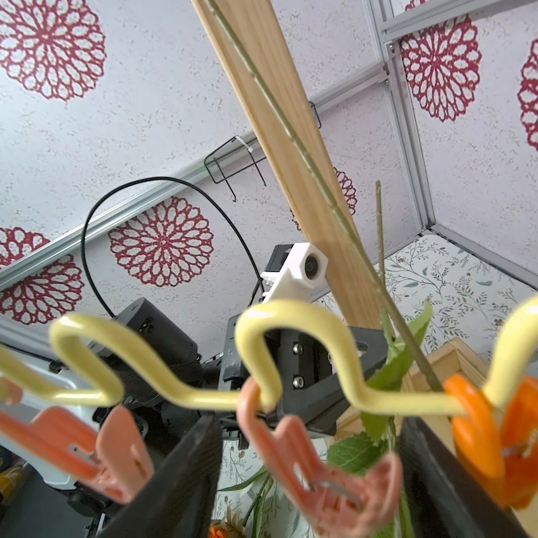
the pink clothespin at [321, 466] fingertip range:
1 centimetre
